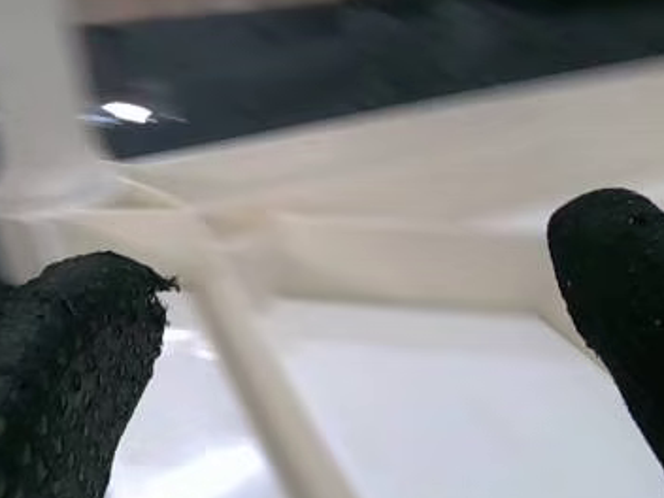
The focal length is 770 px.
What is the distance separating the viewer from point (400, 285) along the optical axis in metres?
0.289

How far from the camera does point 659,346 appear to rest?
0.267 feet

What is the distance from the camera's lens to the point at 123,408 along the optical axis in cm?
9.2

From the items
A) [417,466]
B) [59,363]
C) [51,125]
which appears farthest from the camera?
[51,125]

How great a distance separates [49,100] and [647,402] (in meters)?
0.255

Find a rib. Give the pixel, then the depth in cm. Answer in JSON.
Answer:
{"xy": [289, 440], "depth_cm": 22.5}

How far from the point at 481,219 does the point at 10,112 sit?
195 millimetres

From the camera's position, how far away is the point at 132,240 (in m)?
0.295

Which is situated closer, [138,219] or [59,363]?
[59,363]

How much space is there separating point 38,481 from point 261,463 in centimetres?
15.8

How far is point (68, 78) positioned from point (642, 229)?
24.8cm

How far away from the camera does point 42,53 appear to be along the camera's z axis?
27.8cm

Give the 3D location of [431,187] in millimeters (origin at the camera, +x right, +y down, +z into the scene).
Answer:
(44, -27, 338)

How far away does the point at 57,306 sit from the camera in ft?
0.267

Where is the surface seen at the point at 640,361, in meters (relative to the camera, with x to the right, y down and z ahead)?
(0.034, 0.012, 0.086)

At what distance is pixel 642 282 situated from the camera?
0.083 meters

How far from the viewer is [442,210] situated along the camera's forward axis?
1.085ft

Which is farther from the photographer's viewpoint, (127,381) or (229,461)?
(229,461)
